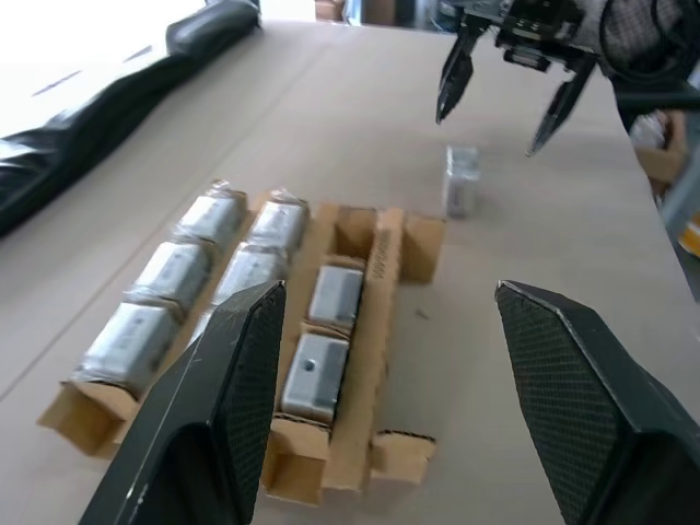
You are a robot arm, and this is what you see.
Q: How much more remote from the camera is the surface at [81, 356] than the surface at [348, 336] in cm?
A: 3.1
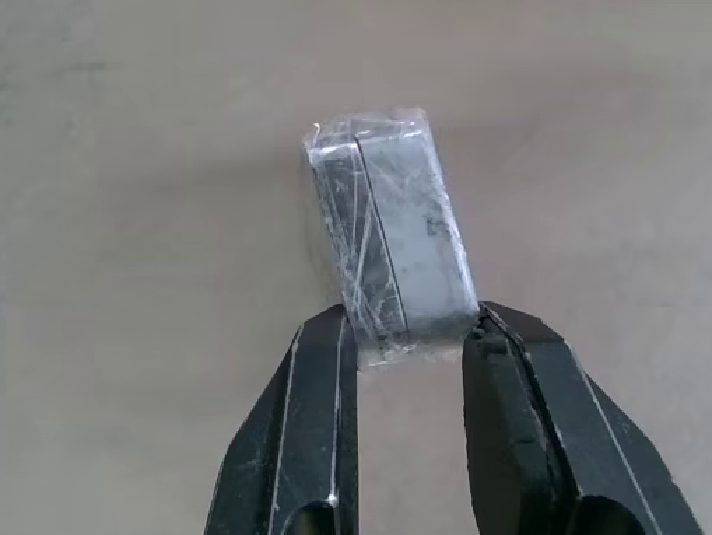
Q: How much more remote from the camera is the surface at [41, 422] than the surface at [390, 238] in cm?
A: 2.5
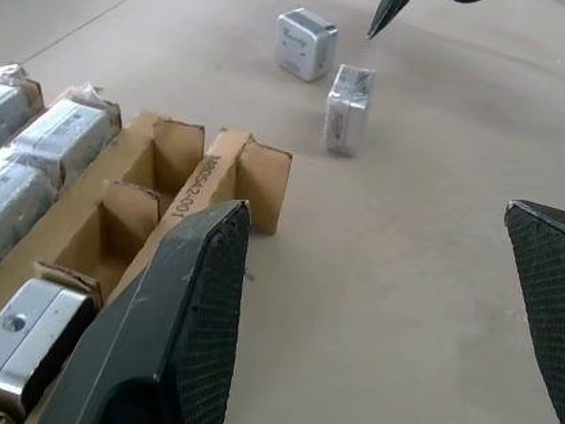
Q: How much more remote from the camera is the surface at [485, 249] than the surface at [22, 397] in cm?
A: 11.3
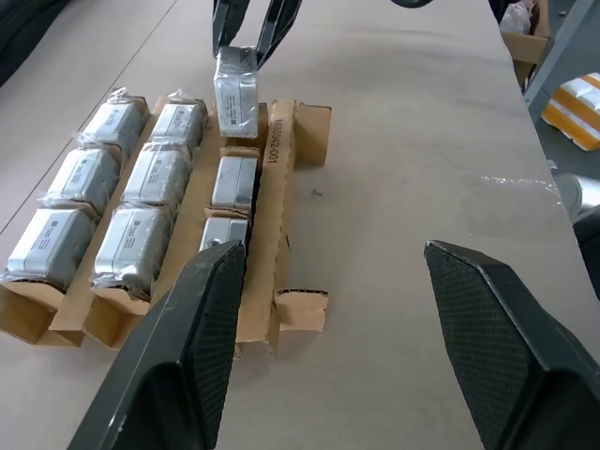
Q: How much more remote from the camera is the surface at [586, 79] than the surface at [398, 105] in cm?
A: 81.3
